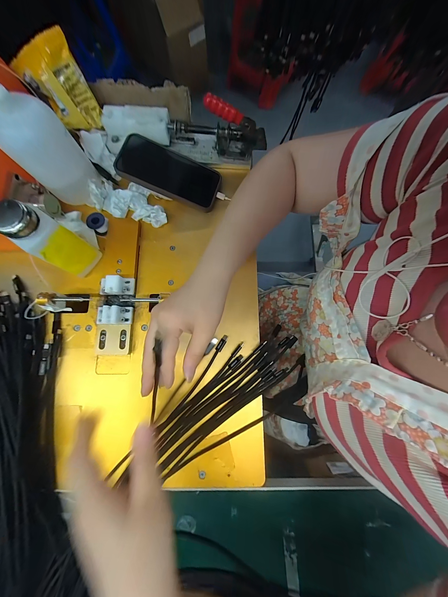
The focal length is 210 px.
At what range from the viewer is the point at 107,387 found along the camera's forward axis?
0.310m

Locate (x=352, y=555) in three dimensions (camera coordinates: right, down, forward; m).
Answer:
(0.164, 0.327, 0.270)

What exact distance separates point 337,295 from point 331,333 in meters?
0.044

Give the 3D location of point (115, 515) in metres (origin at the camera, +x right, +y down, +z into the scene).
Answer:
(-0.074, 0.149, 0.146)

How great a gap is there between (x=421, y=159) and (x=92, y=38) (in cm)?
69.6

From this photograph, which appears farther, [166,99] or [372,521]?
[166,99]

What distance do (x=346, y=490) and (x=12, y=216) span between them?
1.722 feet

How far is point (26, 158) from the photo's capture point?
0.276m

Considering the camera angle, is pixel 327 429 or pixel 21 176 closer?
pixel 327 429

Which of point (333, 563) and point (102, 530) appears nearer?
point (102, 530)

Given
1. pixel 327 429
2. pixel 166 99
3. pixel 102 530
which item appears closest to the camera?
pixel 102 530

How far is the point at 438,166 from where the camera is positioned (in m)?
0.162

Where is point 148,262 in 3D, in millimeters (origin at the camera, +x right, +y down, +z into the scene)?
(-124, -60, 349)

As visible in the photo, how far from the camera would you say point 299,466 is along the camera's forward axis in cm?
43.6

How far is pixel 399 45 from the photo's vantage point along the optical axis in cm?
50.0

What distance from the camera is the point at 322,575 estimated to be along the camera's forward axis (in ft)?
0.881

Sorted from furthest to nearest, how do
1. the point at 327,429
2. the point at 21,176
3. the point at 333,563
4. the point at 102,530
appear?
the point at 21,176 → the point at 333,563 → the point at 327,429 → the point at 102,530

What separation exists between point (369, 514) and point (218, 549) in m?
0.202

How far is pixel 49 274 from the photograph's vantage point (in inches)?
12.70

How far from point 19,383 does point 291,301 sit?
17.77 inches

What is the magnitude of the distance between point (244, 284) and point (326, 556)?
372 millimetres

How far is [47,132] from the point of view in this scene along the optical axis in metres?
0.272

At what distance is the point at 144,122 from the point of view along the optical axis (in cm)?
33.6
